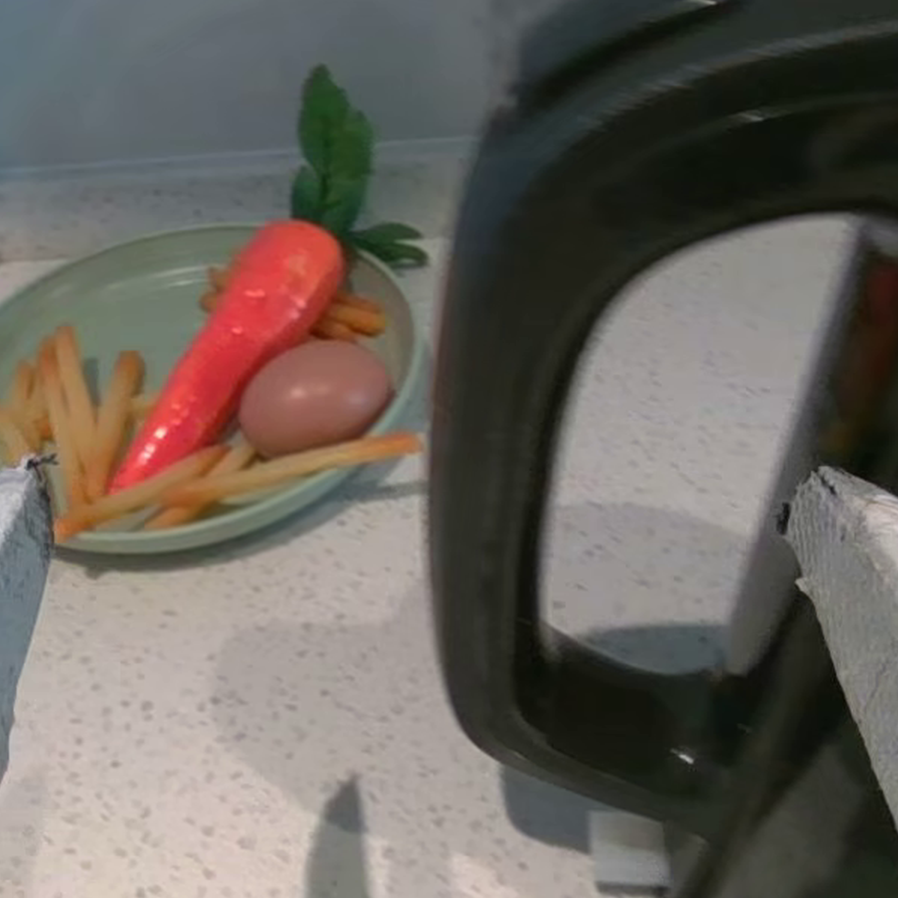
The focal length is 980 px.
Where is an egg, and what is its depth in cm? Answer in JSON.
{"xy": [315, 396], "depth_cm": 35.5}
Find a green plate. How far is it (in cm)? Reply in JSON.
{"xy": [127, 312], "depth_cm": 45.0}
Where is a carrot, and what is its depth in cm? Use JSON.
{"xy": [239, 343], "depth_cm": 38.4}
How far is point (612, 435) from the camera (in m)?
0.375
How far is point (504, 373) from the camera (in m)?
0.123
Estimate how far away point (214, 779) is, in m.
0.297
